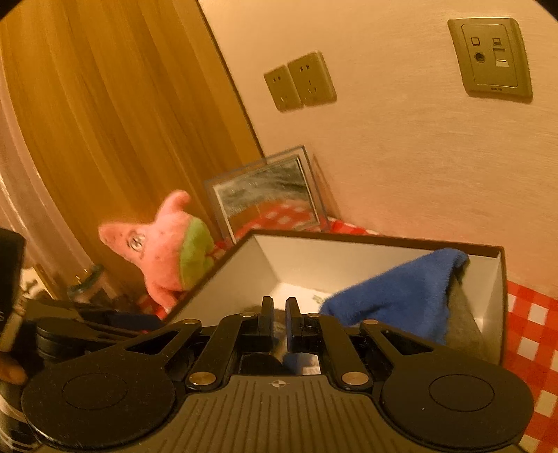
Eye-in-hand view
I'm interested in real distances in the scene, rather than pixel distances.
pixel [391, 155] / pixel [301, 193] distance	8 in
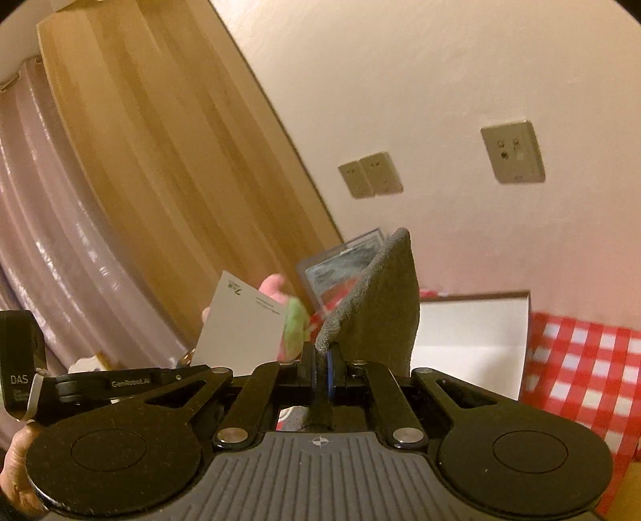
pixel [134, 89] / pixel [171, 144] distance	8 in
